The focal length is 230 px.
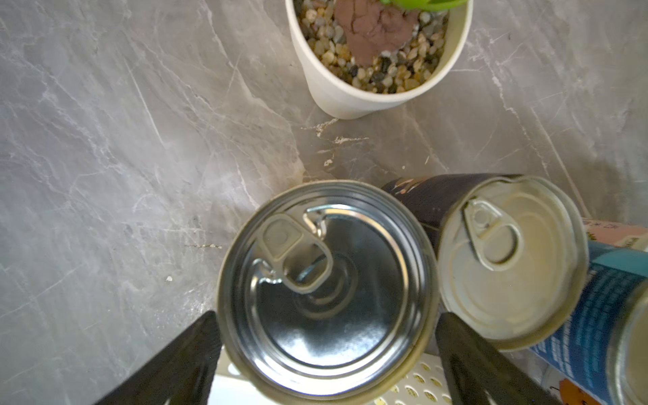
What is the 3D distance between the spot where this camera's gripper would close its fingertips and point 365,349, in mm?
19

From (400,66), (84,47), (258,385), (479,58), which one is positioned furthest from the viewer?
(479,58)

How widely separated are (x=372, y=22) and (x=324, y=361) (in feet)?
0.48

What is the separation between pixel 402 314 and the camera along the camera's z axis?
0.303ft

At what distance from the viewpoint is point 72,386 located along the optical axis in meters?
0.18

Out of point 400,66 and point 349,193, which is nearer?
point 349,193

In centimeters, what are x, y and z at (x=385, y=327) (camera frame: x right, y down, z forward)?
(2.5, 5.1, 9.3)

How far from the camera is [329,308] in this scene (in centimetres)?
9.1

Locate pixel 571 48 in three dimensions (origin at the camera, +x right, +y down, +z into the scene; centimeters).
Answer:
(23.9, -13.4, 21.9)

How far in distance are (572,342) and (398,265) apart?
0.378 ft

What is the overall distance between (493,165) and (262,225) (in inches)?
8.95

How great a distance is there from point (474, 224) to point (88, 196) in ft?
0.86

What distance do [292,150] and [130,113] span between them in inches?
4.98

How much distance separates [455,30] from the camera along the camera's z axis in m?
0.12

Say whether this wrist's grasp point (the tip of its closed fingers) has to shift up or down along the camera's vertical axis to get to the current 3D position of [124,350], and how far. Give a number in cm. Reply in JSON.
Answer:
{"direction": "down", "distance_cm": 6.7}

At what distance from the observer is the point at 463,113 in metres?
0.21

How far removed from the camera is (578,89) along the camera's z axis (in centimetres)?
22.2

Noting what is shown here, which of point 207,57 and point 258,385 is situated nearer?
point 258,385

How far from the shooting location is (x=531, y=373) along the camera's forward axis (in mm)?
232

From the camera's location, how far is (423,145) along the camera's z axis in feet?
0.67

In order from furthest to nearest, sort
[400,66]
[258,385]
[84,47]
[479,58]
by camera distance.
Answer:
[479,58], [84,47], [400,66], [258,385]

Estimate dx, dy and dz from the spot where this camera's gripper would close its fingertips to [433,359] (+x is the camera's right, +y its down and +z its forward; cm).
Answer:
(9.0, 7.8, 9.4)

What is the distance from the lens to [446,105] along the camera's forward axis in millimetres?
206

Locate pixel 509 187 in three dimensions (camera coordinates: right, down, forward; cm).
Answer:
(8.0, -0.4, 9.9)

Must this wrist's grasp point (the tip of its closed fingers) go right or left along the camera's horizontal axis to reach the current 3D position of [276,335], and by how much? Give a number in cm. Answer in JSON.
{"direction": "left", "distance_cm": 2.0}

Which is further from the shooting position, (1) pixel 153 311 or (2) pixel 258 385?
(1) pixel 153 311

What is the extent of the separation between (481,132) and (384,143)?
95 millimetres
